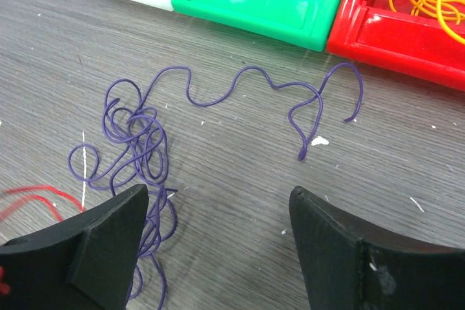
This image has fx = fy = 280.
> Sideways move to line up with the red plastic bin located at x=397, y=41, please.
right: 0.100 metres
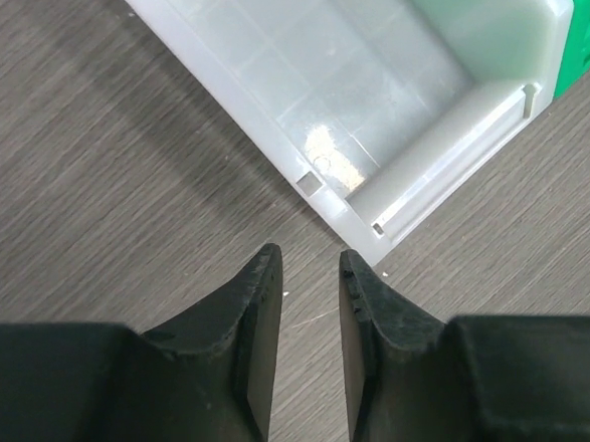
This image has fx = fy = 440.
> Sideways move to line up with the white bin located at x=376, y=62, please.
right: 0.035 metres
